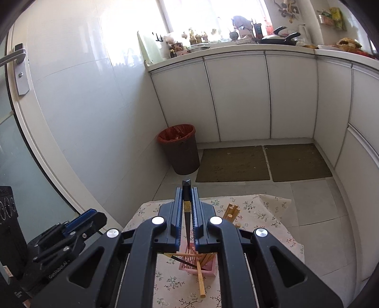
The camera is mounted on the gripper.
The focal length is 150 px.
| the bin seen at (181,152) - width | 0.229 metres |
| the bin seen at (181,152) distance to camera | 0.941 metres |
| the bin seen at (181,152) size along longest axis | 0.371 metres |
